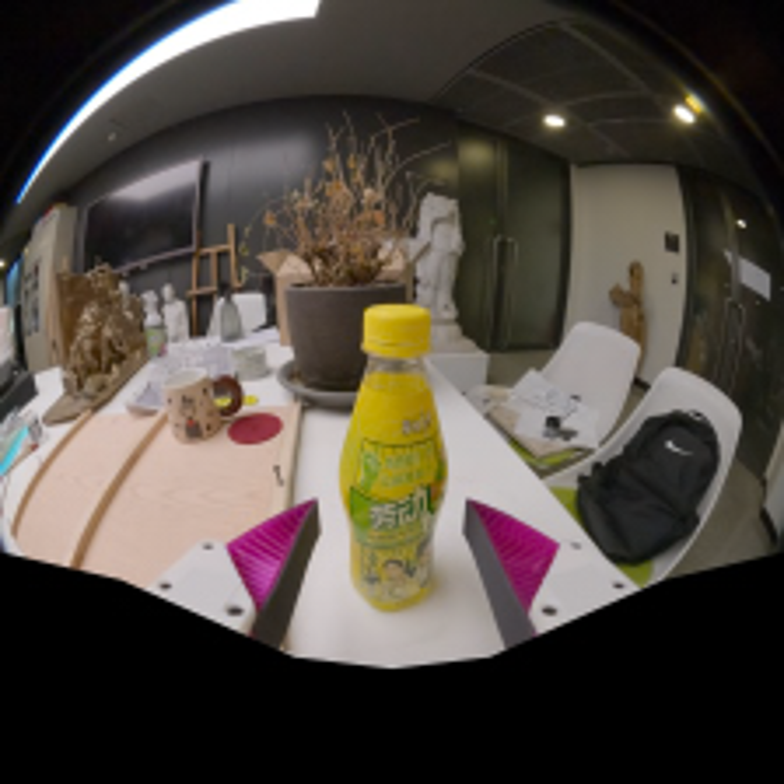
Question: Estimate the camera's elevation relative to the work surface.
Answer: 9.7 in

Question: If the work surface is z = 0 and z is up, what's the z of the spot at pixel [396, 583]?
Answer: 1.9 in

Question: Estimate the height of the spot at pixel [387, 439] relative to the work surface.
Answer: 6.6 in

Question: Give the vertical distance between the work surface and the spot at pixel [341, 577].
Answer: 0.0 in

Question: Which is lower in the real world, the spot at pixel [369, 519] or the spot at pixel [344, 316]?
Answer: The spot at pixel [369, 519]

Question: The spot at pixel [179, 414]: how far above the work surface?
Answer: 2.0 in

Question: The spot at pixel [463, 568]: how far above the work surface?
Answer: 0.0 in

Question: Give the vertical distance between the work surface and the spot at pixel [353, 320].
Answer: 6.0 in

